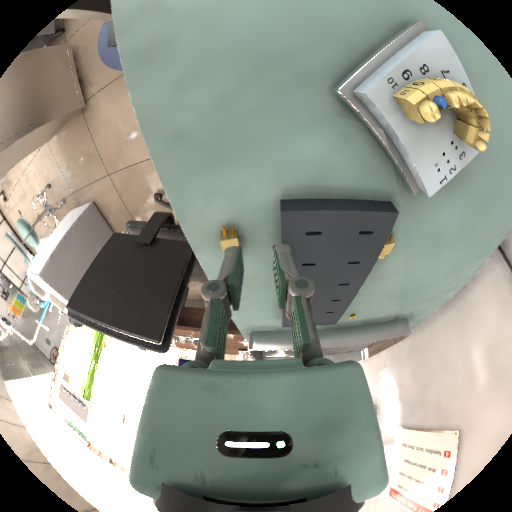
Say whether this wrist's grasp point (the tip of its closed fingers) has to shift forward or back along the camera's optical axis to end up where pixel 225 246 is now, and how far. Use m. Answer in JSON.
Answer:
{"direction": "forward", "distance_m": 0.047}

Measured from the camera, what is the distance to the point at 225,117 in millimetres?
104

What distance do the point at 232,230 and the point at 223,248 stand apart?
21mm

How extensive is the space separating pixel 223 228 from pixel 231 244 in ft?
0.060

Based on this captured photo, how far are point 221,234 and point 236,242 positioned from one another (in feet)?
0.056

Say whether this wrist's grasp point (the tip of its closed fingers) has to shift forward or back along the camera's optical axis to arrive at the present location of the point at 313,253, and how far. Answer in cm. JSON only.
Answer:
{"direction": "forward", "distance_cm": 4.4}

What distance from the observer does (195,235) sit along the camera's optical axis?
0.641ft

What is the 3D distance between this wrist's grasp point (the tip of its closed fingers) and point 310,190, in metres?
0.079

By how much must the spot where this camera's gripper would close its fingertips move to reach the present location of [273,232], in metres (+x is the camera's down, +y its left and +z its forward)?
(-0.033, -0.016, 0.051)

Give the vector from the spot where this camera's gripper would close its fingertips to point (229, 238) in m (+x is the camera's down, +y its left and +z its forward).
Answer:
(-0.027, 0.027, 0.042)

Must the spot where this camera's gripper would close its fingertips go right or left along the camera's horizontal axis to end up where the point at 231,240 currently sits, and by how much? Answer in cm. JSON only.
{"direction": "left", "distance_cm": 2.5}

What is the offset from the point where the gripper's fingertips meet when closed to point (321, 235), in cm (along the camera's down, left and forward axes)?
(-2.8, -5.7, 2.5)

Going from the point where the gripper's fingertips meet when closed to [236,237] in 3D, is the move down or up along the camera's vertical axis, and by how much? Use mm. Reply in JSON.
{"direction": "up", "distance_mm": 28}

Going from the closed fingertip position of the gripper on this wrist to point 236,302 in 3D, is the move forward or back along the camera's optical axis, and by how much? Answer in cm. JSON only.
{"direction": "back", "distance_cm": 2.2}

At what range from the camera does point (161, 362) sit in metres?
1.602

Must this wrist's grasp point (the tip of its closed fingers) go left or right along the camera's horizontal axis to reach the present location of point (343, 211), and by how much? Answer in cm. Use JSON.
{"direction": "right", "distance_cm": 7.0}

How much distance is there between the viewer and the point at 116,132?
761 millimetres

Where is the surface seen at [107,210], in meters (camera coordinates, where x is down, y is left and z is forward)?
(-0.396, 1.292, 1.243)

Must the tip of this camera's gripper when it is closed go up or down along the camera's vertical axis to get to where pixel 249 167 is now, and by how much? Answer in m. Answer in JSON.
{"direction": "up", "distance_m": 0.079}

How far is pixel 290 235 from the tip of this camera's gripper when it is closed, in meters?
0.049
